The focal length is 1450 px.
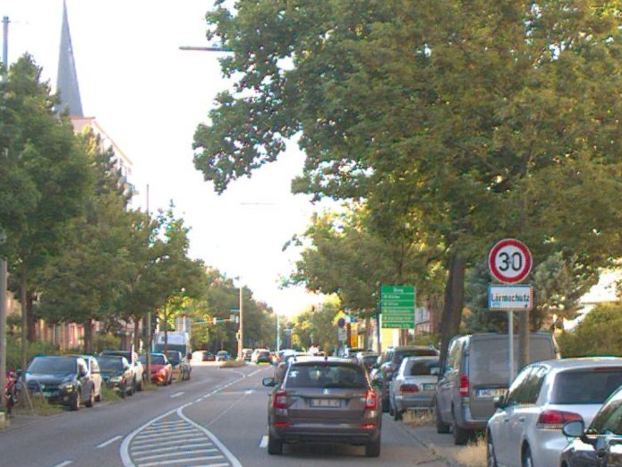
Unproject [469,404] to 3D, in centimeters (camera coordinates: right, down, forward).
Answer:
(268, 274, 2425)

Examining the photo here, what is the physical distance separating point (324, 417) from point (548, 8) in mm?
6290

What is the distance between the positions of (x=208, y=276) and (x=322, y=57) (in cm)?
5113

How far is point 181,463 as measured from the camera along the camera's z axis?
1955 cm

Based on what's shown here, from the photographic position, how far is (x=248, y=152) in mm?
29460

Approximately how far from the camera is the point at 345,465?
2024 cm

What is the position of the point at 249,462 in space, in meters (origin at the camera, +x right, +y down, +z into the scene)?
(-0.86, 3.03, 20.00)

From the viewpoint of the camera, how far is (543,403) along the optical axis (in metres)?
15.0

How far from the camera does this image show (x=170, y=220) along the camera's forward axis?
62.1m

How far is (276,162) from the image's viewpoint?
2937 cm

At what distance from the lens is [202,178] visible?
1202 inches

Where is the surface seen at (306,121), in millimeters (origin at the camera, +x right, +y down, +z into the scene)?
(-71, -1921, 26380)

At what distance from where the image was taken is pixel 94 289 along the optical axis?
49371mm

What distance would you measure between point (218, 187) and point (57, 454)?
9.48 m

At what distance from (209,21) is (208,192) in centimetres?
340

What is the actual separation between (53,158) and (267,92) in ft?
32.7

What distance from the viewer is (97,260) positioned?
50.1 m
